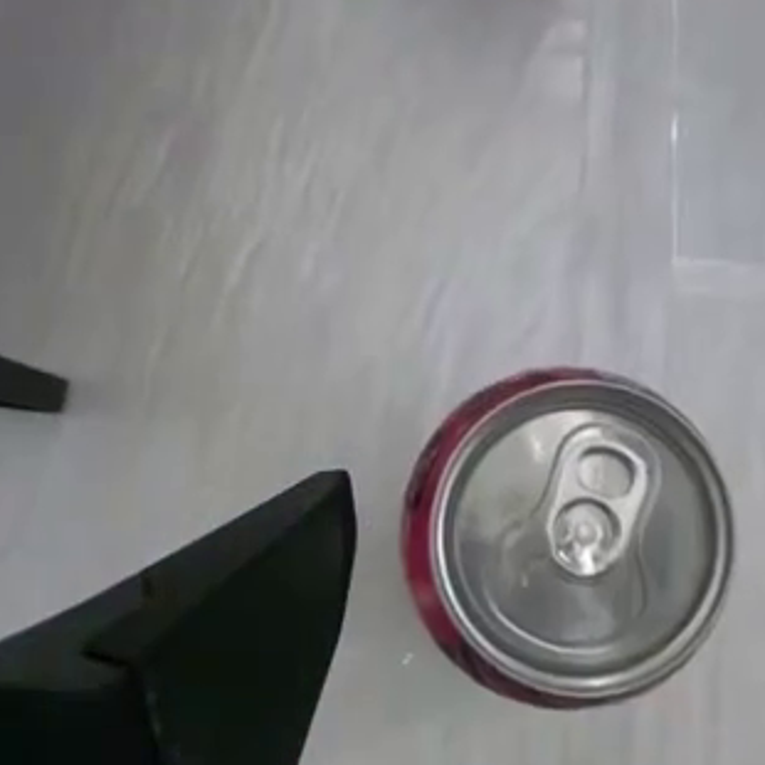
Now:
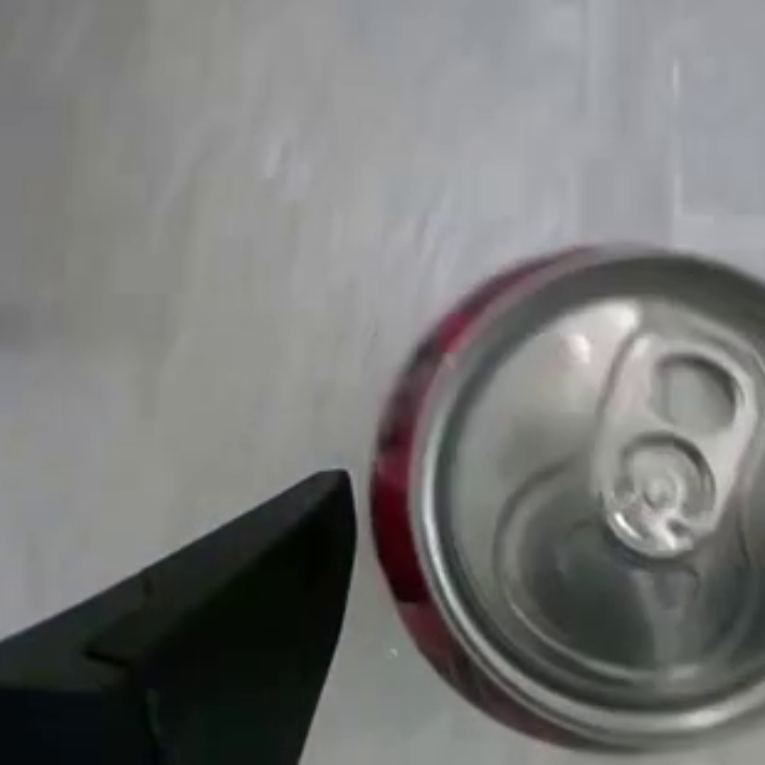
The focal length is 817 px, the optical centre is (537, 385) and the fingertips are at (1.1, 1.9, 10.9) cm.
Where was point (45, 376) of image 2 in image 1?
[129, 436]
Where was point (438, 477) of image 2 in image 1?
[445, 530]
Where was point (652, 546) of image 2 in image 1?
[580, 569]
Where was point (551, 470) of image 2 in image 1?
[516, 523]
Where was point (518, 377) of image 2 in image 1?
[495, 463]
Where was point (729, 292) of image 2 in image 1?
[633, 407]
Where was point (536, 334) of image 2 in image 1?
[507, 436]
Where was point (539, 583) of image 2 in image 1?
[510, 595]
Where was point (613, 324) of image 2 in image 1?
[556, 429]
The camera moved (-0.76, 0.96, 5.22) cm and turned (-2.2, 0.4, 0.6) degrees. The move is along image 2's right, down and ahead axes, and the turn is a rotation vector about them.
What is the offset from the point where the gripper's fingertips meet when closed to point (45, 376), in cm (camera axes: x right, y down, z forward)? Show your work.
Same point in image 1: (129, 436)
Lens distortion: small
With the camera's turn undone = (129, 436) rotated by (2.2, -0.4, -0.6) degrees = (123, 409)
Shift in x = 123 - 45 = 78 px
Pixels from centre = 123 - 537 = -414 px
Depth = (focal length * move right - pixels from centre * move ahead) / shift = (817 * (-0.76) - (-414) * 5.22) / 78 = (-620.92 - (-2161.08)) / 78 = 1540.16 / 78 = 19.7 cm
Right of the camera = (x - centre x) * depth / focal length = (45 - 537) * 19.7 / 817 = -11.9 cm
Down from the camera = (y - centre y) * depth / focal length = (376 - 385) * 19.7 / 817 = -0.2 cm
Offset = (right, down, depth) - fingertips = (-11.9, -0.2, 19.7) - (1.1, 1.9, 10.9) = (-13.0, -2.1, 8.8) cm
If I closed now, would that point be between the fingertips? no
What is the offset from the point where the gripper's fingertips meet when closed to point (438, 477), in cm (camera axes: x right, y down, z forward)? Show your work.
Same point in image 1: (445, 530)
Lens distortion: small
With the camera's turn undone = (445, 530) rotated by (2.2, -0.4, -0.6) degrees = (441, 499)
Shift in y = 499 - 477 = 22 px
Pixels from centre = 499 - 385 = 114 px
Depth = (focal length * move down - pixels from centre * move ahead) / shift = (817 * 0.96 - 114 * 5.22) / 22 = (784.32 - 595.08) / 22 = 189.24 / 22 = 8.6 cm
Right of the camera = (x - centre x) * depth / focal length = (438 - 537) * 8.6 / 817 = -1.0 cm
Down from the camera = (y - centre y) * depth / focal length = (477 - 385) * 8.6 / 817 = 1.0 cm
Offset = (right, down, depth) - fingertips = (-1.0, 1.0, 8.6) - (1.1, 1.9, 10.9) = (-2.1, -0.9, -2.3) cm
If I closed now, would that point be between the fingertips? maybe
